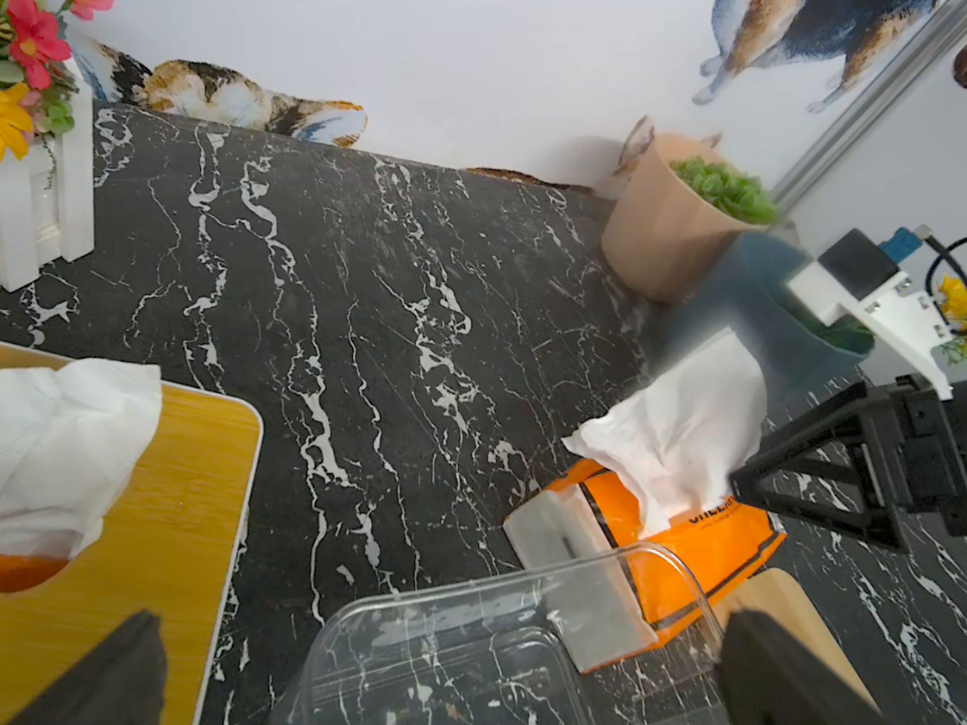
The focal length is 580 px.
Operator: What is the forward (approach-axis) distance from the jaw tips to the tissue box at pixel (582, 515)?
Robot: Approx. 18.3 centimetres.
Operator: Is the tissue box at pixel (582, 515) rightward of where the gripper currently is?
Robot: Yes
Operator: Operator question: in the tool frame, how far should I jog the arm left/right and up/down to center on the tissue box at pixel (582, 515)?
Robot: Right 7.4 centimetres and down 15.6 centimetres.
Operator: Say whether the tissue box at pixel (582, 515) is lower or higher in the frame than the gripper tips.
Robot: Higher.
